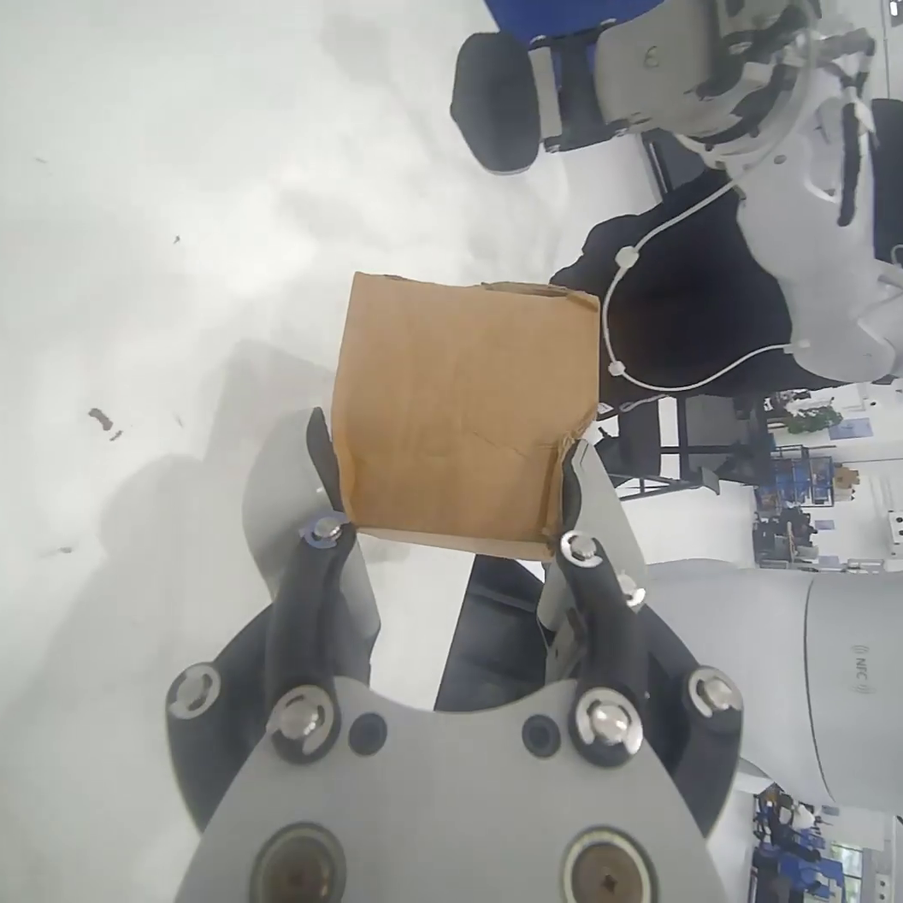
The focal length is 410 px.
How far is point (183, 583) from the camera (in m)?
0.147
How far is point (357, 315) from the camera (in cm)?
13.2
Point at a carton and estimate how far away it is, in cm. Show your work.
Position in the image: (466, 376)
Opposite edges: (333, 392), (583, 430)
Size in the image = sqrt((583 - 333)^2 + (430 - 392)^2) = 253 px
Physical size ≈ 7.8 cm
Distance from the camera = focal length * physical size / size in the image = 410 * 7.8 / 253 = 12.6 cm
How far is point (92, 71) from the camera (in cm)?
13.4
